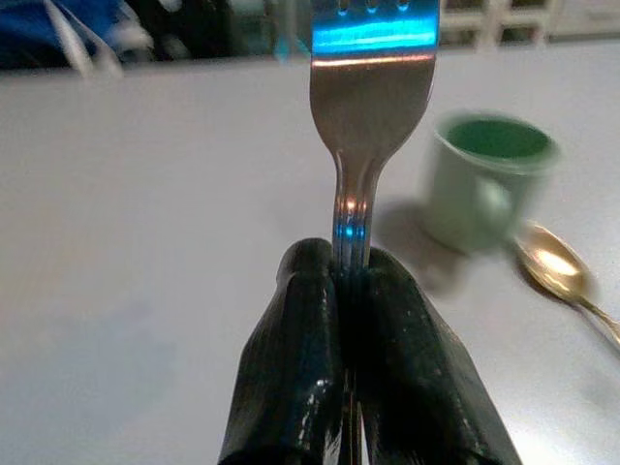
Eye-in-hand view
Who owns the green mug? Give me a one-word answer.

Unknown

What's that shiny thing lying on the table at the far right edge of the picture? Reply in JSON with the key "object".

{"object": "spoon"}

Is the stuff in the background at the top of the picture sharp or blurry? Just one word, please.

Blurry

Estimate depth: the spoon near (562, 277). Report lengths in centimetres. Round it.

about 26 centimeters

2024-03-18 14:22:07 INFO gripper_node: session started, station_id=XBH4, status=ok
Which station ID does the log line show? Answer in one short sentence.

The station ID is XBH4.

